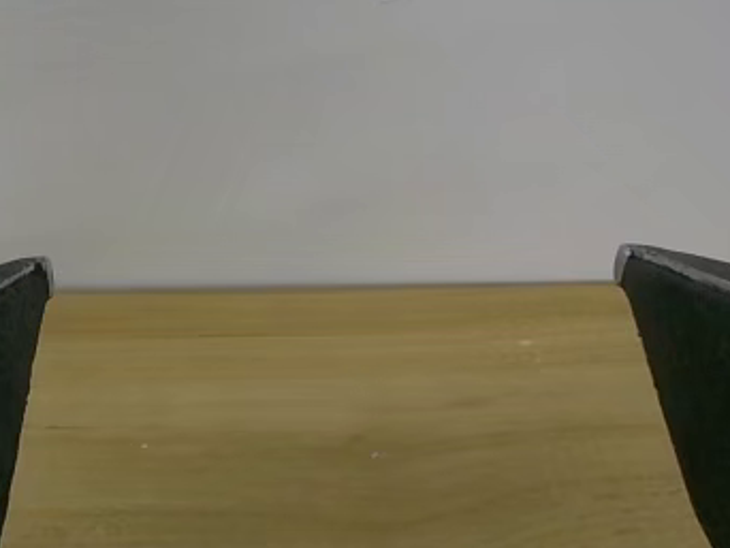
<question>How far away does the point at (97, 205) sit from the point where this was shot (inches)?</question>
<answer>10.3 inches</answer>
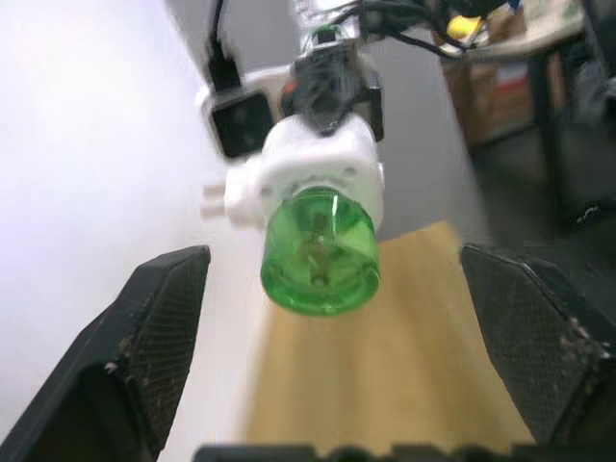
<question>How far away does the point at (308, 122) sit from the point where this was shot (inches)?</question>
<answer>6.2 inches</answer>
